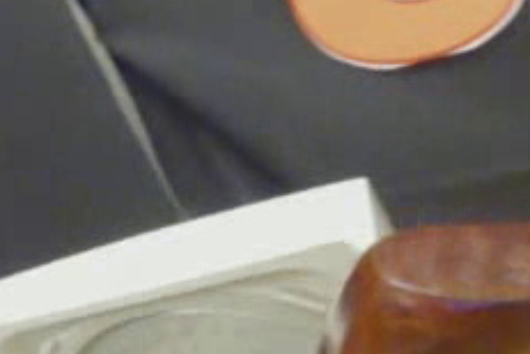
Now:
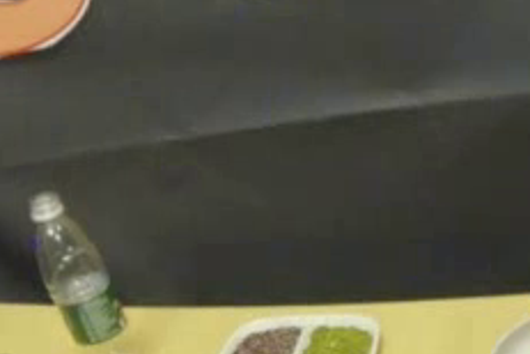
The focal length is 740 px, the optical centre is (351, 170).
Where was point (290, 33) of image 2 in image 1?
out of view
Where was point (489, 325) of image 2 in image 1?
out of view
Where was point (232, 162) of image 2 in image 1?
out of view
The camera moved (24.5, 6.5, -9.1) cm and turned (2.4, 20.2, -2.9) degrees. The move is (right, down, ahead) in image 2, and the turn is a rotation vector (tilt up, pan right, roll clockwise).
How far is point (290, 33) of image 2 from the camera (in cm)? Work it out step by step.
In image 1: out of view, so can't triangulate
Estimated depth ≈ 81.5 cm
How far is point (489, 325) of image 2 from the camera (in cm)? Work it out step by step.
In image 1: out of view, so can't triangulate
Estimated depth ≈ 67.9 cm
